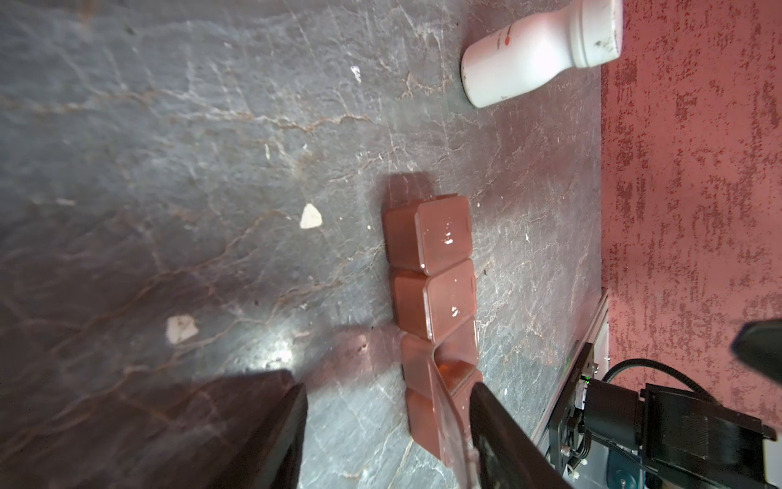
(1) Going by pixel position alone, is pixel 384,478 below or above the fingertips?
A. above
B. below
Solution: B. below
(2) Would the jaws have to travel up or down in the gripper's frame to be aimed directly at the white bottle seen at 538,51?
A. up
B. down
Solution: A. up
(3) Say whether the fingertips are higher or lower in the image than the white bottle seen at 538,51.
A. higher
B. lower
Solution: B. lower
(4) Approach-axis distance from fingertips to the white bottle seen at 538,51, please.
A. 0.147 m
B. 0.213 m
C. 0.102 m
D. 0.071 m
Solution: C. 0.102 m
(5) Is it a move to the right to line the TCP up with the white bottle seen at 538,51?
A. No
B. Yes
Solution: B. Yes
